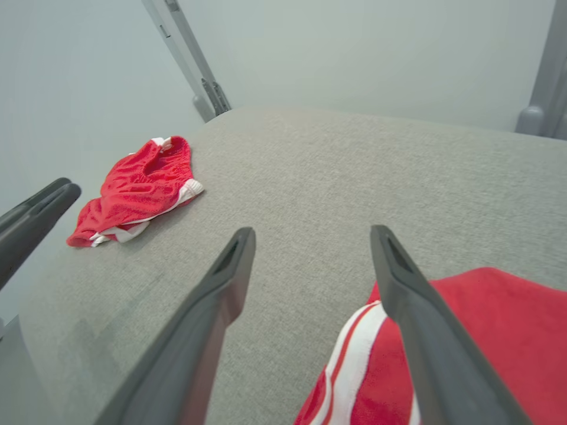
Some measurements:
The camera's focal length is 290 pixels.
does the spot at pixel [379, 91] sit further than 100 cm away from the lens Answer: No
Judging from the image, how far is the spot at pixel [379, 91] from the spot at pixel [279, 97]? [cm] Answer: approx 35.5 cm
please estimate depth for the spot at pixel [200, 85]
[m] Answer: About 1.034 m.
